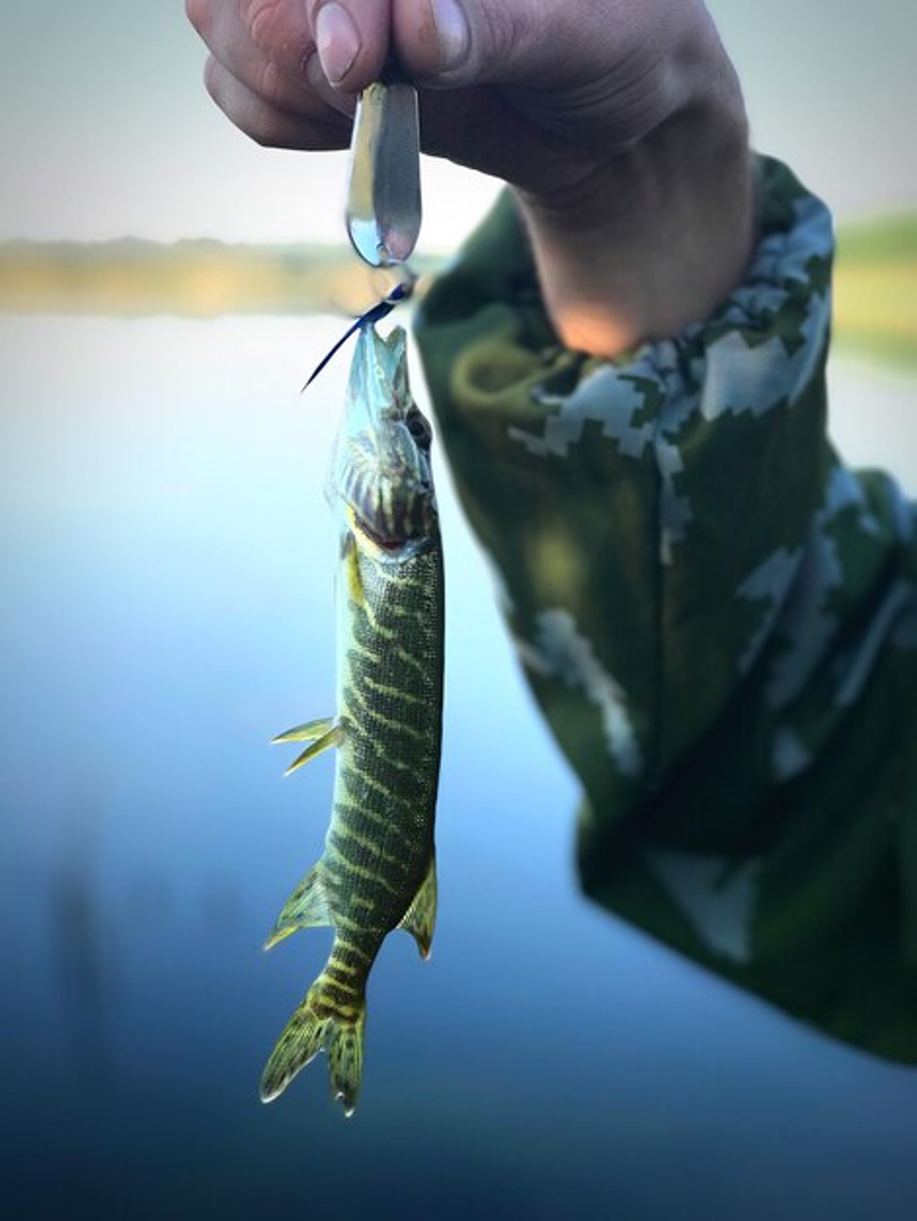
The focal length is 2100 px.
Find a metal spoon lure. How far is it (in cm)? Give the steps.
Location: (385, 172)
Edges: (381, 266), (389, 69)
Apparent size = √((389 − 381)² + (266 − 69)²) = 197 px
True size ≈ 4.4 cm
Distance from the camera = focal length × true size ÷ apparent size = 2100 × 4.4 ÷ 197 = 46.9 cm
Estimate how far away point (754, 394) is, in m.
0.690
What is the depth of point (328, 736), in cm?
52.4
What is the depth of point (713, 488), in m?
0.698
